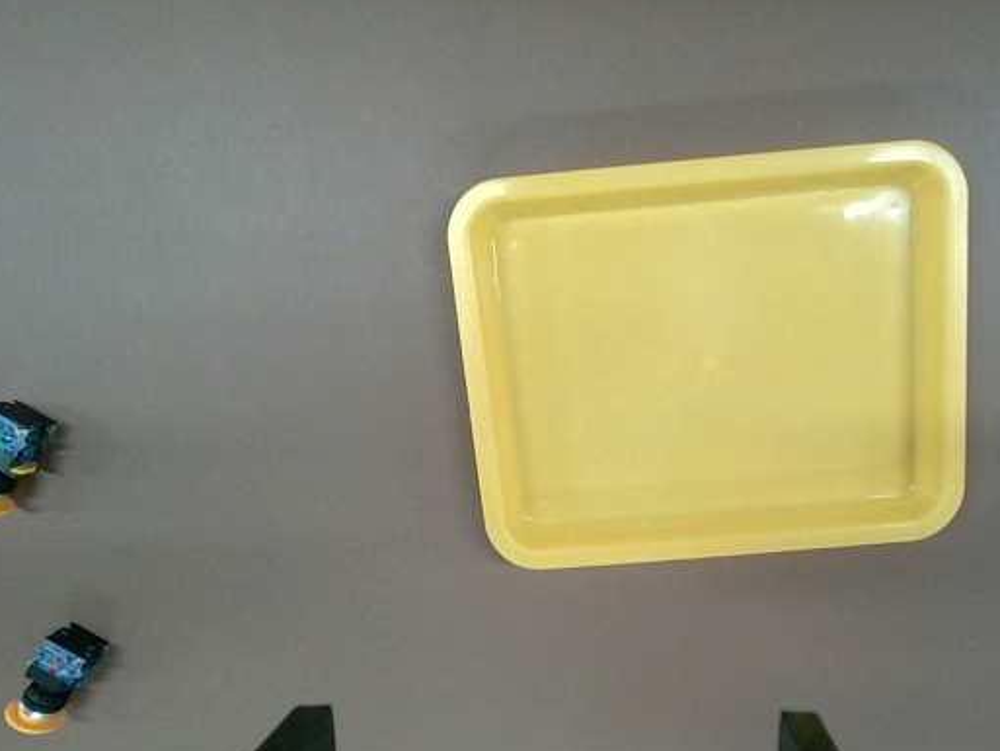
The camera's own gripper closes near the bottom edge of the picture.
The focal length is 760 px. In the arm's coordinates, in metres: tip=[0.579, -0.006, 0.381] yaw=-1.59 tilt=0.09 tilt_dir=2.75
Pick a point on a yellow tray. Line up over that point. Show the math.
Yellow tray: at (710, 381)
Going straight down, the gripper lands at: (611, 430)
Error right in the image ≈ 0.070 m
Error up in the image ≈ 0.034 m
Image right, in the arm's axes = (cos(yaw), sin(yaw)) = (cos(-1.59), sin(-1.59)) = (-0.019, -1.000)
Image up, in the arm's axes = (-sin(yaw), cos(yaw)) = (1.000, -0.019)
Move = error right × image right + error up × image up = 0.070 × (-0.019, -1.000) + 0.034 × (1.000, -0.019) = (0.033, -0.071) m
Target = tip + move = (0.579, -0.006) + (0.033, -0.071) = (0.612, -0.077) m
Distance to move = √(0.033² + (-0.071)²) = 0.078 m
Lined up to begin with (within 0.02 m)? 0.078 ≥ 0.02, so no
